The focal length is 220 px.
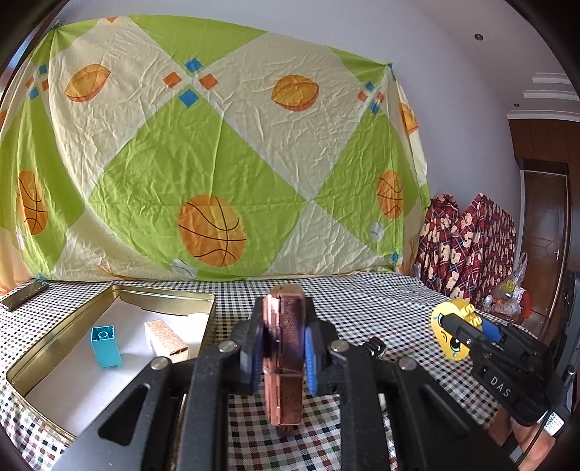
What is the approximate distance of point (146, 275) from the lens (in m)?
0.456

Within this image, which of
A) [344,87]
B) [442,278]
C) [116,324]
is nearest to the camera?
[116,324]

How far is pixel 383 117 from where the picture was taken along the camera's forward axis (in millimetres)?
600

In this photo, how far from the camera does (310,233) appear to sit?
566 mm

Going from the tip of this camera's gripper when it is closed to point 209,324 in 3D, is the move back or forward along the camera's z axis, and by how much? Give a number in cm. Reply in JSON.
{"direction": "forward", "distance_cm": 12.9}

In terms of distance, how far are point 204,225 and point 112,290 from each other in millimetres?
240

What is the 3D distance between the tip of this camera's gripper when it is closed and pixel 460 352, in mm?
176

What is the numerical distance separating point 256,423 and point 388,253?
65.7 cm

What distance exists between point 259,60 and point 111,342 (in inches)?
25.79

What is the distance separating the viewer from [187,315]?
0.332 metres

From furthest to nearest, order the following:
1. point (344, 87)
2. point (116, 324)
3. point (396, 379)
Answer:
1. point (344, 87)
2. point (116, 324)
3. point (396, 379)

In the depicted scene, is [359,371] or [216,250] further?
[216,250]

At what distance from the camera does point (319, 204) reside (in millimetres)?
562

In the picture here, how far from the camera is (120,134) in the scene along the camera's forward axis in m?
0.338

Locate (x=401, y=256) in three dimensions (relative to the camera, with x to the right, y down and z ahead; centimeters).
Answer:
(40.6, 3.1, 68.9)

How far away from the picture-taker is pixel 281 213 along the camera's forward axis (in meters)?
0.525

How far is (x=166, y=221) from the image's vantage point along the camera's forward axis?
42.6 cm

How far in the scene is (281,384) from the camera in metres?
0.092

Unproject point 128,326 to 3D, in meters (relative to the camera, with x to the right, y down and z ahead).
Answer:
(-0.236, 0.121, 0.262)

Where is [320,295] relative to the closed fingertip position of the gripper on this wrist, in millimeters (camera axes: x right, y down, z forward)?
(86, 74, 360)

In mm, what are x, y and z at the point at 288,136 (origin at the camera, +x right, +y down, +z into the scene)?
(12, -273, 496)

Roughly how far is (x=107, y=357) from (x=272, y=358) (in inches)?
8.70

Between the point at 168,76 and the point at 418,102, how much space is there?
91.2 centimetres

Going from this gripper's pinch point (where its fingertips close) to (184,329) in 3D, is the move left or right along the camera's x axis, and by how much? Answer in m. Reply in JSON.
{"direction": "left", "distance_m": 0.150}

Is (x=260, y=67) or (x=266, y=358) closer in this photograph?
(x=266, y=358)

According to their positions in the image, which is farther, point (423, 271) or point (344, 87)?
point (423, 271)

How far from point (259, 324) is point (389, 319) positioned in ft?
1.229
